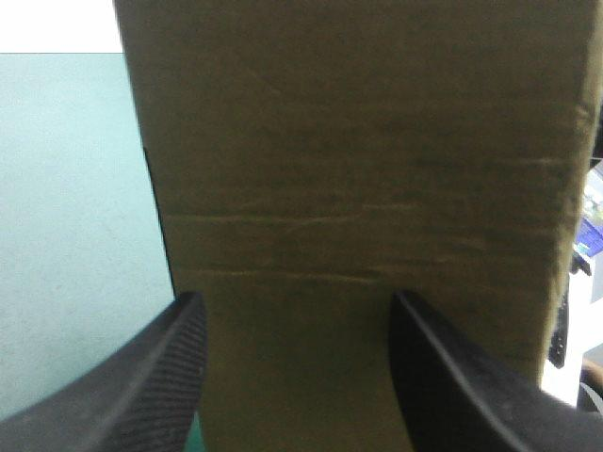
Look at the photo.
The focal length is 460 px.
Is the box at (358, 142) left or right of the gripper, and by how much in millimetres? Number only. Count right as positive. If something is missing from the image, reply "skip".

13

